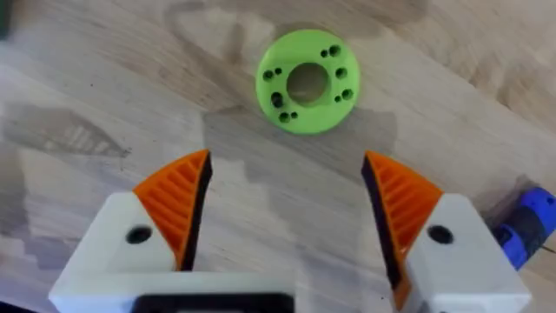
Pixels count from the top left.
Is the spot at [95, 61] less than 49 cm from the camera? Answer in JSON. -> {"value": true}
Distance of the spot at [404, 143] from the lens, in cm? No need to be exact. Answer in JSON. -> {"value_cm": 32}
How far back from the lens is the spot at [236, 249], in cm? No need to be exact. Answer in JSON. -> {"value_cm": 36}
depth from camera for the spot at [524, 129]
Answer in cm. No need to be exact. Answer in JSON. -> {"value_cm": 33}
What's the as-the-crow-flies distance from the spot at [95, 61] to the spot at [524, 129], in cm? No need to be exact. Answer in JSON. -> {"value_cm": 41}
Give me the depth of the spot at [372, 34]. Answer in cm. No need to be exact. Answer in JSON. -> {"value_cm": 28}
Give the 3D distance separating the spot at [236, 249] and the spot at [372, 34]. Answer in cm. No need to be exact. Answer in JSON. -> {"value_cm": 26}
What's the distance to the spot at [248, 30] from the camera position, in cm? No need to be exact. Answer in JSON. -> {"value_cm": 27}
